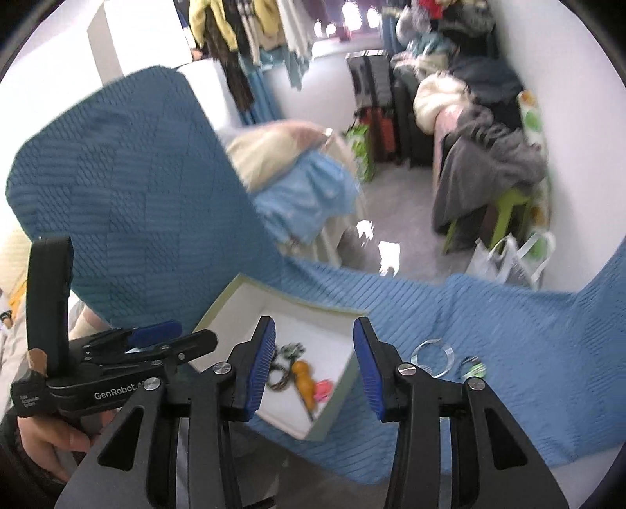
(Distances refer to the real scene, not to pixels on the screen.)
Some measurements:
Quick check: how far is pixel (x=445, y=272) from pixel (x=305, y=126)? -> That's roughly 77.0 cm.
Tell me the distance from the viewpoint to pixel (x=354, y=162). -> Estimated at 86.5 cm.
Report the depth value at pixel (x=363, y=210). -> I'd estimate 103.4 cm.
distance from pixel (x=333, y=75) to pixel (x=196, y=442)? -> 235.8 cm or so.
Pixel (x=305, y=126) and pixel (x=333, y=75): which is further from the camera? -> Pixel (x=333, y=75) is more distant.
